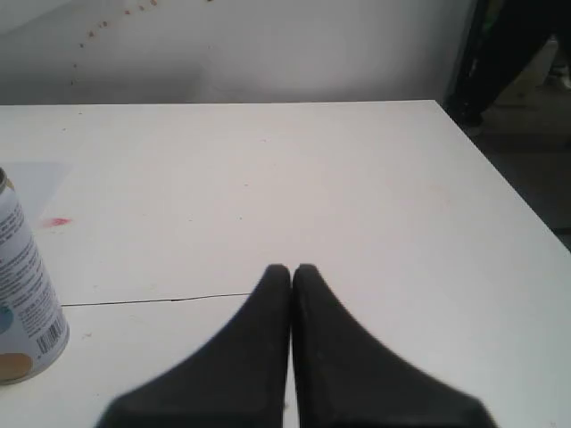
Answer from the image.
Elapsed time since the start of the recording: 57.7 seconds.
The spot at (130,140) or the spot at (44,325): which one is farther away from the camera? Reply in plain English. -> Comparing the spot at (44,325) and the spot at (130,140), the more distant object is the spot at (130,140).
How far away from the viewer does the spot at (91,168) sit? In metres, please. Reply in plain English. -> In this image, the depth of the spot at (91,168) is roughly 0.52 m.
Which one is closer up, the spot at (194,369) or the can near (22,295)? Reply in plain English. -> Between the can near (22,295) and the spot at (194,369), the nearer to the camera turns out to be the spot at (194,369).
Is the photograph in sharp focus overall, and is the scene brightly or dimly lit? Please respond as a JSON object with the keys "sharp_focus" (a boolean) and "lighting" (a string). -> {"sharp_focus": true, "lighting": "bright"}
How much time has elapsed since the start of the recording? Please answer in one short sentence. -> The elapsed time since the start of the recording is 57.7 seconds.
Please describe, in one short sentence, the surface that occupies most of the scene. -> The surface is flat and white, with a thin dark line running across part of it.
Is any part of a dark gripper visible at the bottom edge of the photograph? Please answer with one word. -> Yes
